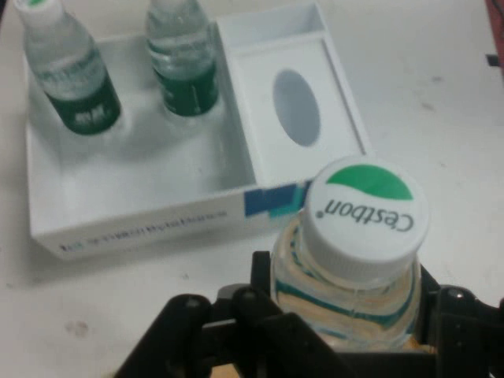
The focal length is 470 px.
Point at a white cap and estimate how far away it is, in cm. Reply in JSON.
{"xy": [365, 220], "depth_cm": 12.8}
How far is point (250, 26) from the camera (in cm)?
50.5
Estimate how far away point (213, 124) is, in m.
0.53
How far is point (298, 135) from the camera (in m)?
0.44
